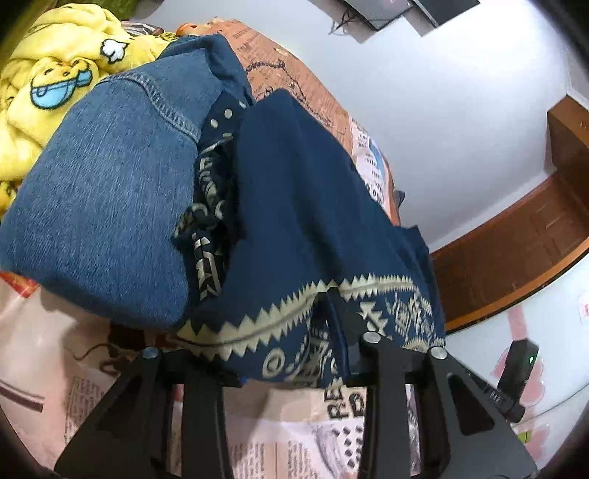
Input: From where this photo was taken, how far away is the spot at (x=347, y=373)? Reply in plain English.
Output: The estimated depth of the spot at (x=347, y=373) from the camera is 2.5 in.
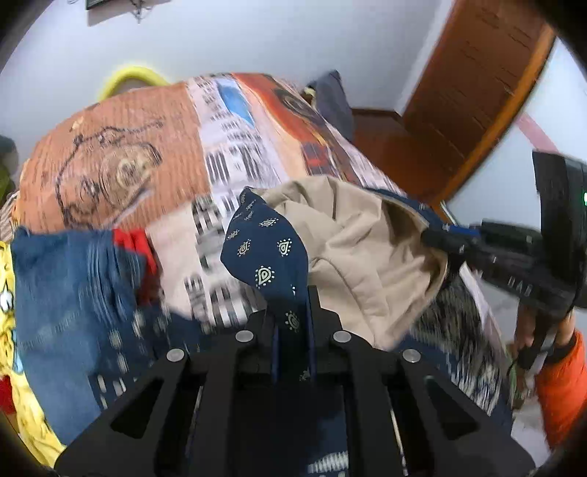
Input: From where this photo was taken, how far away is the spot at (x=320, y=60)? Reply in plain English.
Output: The estimated depth of the spot at (x=320, y=60) from the camera is 43.7 in.
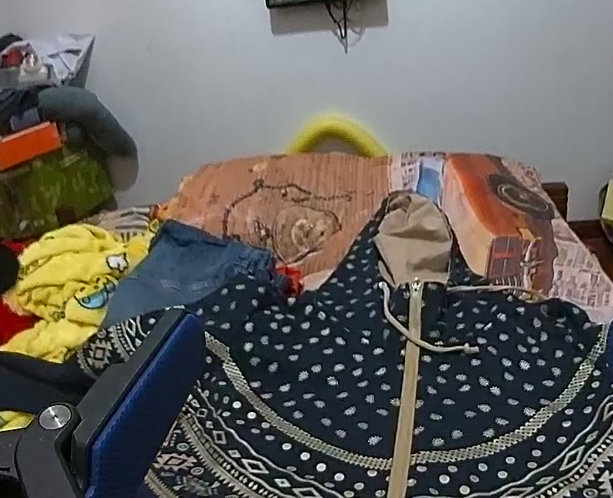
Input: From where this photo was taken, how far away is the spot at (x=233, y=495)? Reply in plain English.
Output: The estimated depth of the spot at (x=233, y=495) from the camera is 13.6 in.
